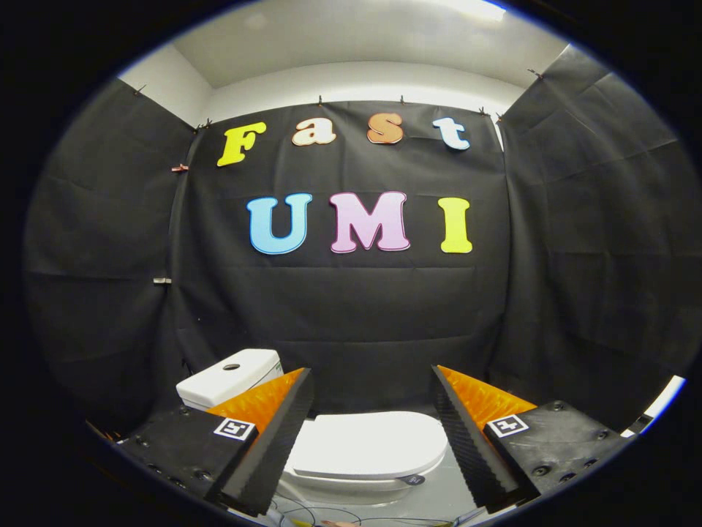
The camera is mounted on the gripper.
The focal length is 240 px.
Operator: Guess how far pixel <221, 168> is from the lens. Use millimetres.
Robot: 1117
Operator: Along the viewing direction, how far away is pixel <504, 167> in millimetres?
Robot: 1108
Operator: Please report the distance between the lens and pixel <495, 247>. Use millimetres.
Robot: 1039
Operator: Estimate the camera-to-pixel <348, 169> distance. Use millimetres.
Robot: 1092
